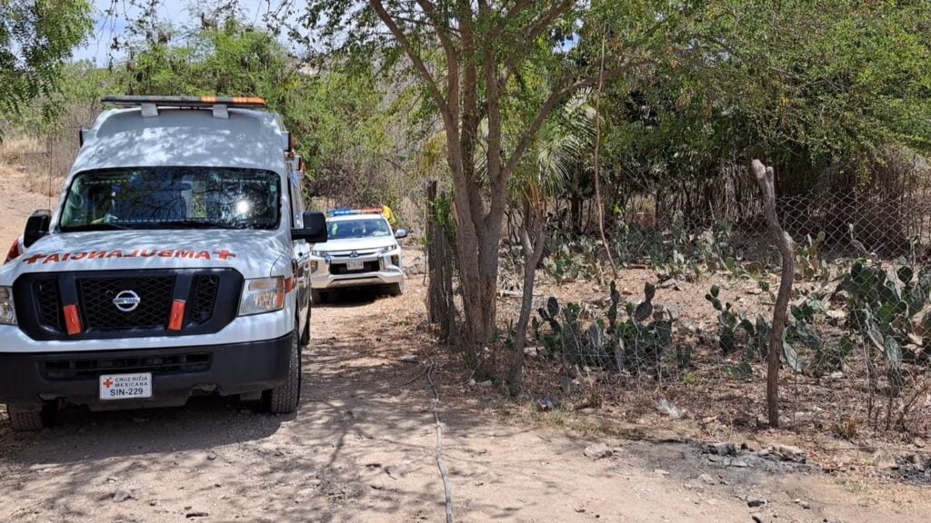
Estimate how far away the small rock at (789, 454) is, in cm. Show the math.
Endpoints: (773, 450), (806, 456)
Actual size: about 21.3 cm
Size in pixels = sqrt((806 - 773)^2 + (456 - 450)^2) = 34 px
Focal length: about 850 px
Distance from the camera = focal length * actual size / size in pixels = 850 * 21.3 / 34 = 532.5 cm
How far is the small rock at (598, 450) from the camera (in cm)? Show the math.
Endpoints: (583, 453), (612, 449)
Actual size: about 20.0 cm
Size in pixels = sqrt((612 - 583)^2 + (453 - 449)^2) = 29 px
Distance from the camera = focal length * actual size / size in pixels = 850 * 20.0 / 29 = 586.2 cm
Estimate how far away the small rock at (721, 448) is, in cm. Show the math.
Endpoints: (705, 448), (738, 448)
Actual size: about 21.5 cm
Size in pixels = 738 - 705 = 33 px
Distance from the camera = focal length * actual size / size in pixels = 850 * 21.5 / 33 = 553.8 cm
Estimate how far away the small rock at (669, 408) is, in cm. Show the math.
Endpoints: (655, 401), (682, 417)
Actual size: about 24.5 cm
Size in pixels = sqrt((682 - 655)^2 + (417 - 401)^2) = 31 px
Distance from the camera = focal length * actual size / size in pixels = 850 * 24.5 / 31 = 671.8 cm
